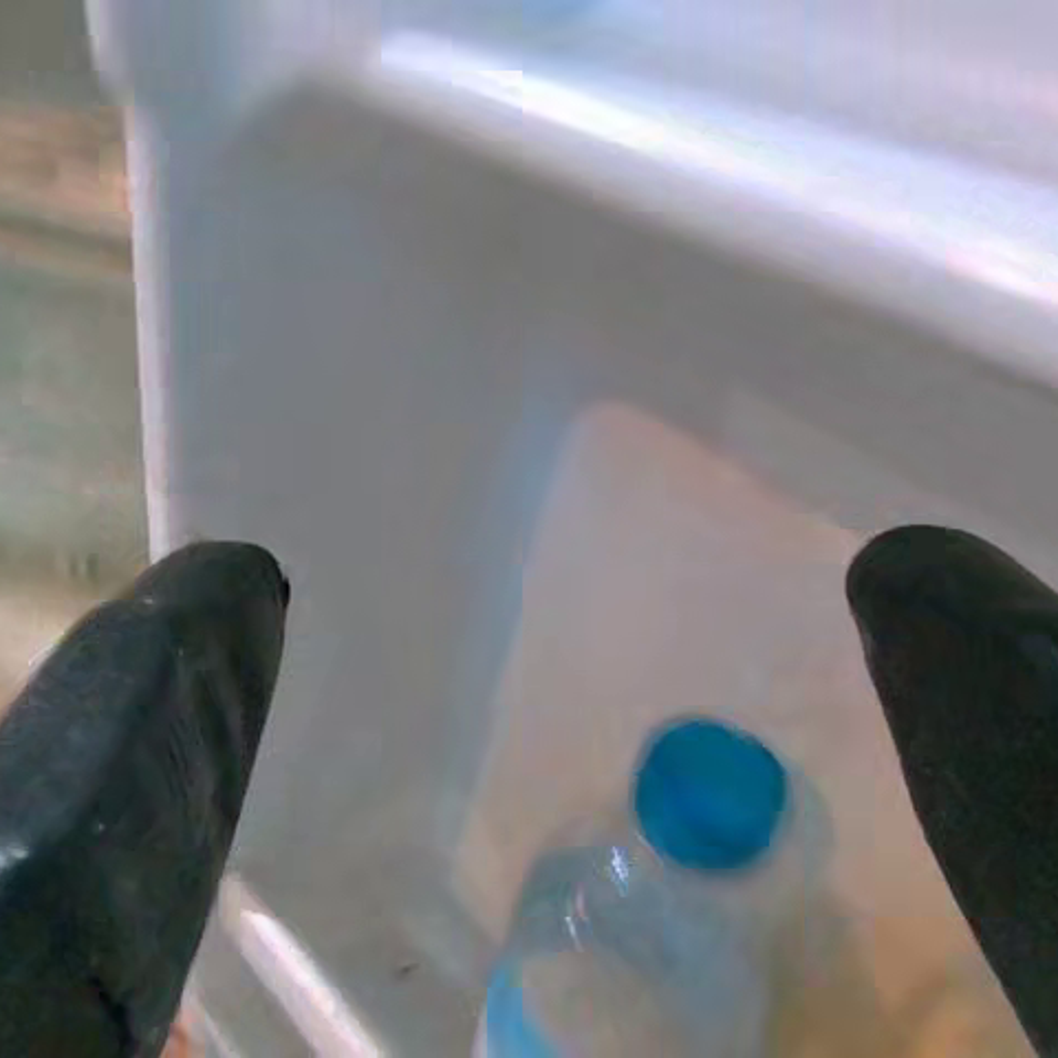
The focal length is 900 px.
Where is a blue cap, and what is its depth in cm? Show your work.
Location: (710, 787)
Edge pixels: (685, 864), (731, 728)
Span in the image = √((731 − 685)² + (864 − 728)²) = 144 px
True span ≈ 2.5 cm
Depth = focal length × true span / span in the image = 900 × 2.5 / 144 = 15.6 cm
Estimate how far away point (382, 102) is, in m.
0.13
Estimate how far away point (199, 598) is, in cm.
7.8
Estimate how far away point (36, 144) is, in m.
0.42
